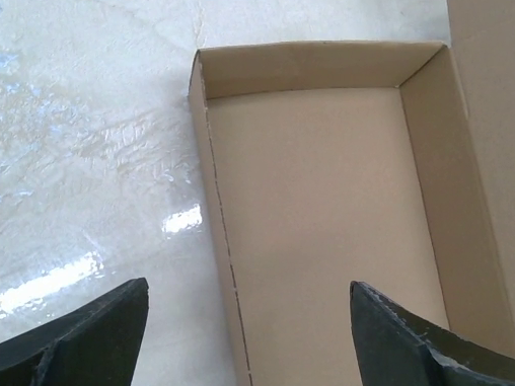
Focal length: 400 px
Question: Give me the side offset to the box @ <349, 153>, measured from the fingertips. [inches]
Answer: right by 2.9 inches

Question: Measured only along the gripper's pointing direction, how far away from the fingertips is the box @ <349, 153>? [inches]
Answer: around 6.9 inches

